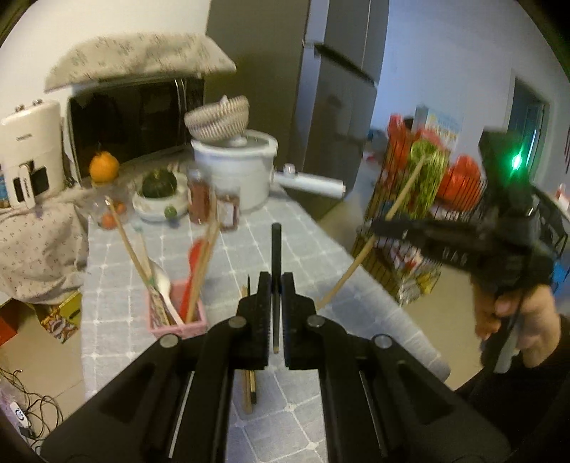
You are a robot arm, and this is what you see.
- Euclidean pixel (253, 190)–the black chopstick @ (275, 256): 45.8cm.
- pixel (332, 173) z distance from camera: 100.1cm.
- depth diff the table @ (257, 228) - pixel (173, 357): 49.6cm.
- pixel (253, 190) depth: 56.3cm.
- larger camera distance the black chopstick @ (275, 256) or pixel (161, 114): Pixel (161, 114).
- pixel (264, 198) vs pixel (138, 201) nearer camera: Pixel (138, 201).
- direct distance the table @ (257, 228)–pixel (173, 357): 49.7cm.
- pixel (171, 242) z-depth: 46.8cm.
